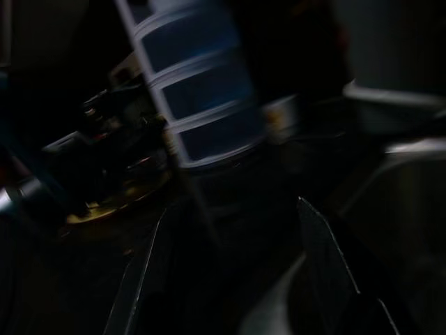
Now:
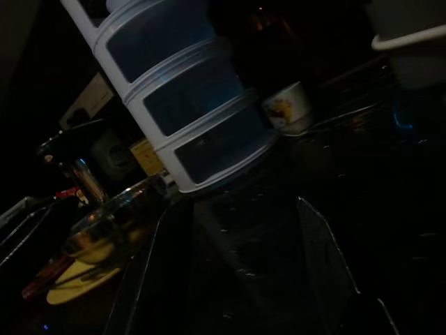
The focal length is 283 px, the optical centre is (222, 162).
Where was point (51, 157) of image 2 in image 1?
[93, 111]
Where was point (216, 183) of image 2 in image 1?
[206, 165]
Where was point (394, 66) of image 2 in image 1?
[358, 108]
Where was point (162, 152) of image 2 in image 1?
[170, 131]
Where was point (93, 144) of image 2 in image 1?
[127, 107]
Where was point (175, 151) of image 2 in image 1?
[180, 133]
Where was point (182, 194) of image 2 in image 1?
[179, 168]
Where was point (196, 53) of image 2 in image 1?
[208, 60]
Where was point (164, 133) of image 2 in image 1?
[175, 117]
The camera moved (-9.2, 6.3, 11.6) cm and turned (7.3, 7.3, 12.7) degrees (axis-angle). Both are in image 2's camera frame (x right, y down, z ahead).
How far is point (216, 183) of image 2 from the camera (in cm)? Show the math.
Same point in image 1: (206, 165)
Lens distortion: small
Corrected for the turn = (206, 165) rotated by (-7.3, -7.3, -12.7) degrees = (174, 209)
Shift in x = 174 - 216 = -42 px
Pixels from centre = 174 - 222 = -48 px
Depth = (focal length · move right - pixels from centre · move ahead) / shift = (283 · (-9.2) - (-48) · 11.6) / (-42) = (-2603.6 - (-556.8)) / (-42) = -2046.8 / (-42) = 48.7 cm
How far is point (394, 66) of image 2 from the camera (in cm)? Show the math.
Same point in image 1: (358, 108)
Lens distortion: small
Corrected for the turn = (358, 108) rotated by (-7.3, -7.3, -12.7) degrees = (304, 123)
Shift in x = 304 - 394 = -90 px
Pixels from centre = 304 - 222 = 82 px
Depth = (focal length · move right - pixels from centre · move ahead) / shift = (283 · (-9.2) - 82 · 11.6) / (-90) = (-2603.6 - 951.2) / (-90) = -3554.8 / (-90) = 39.5 cm
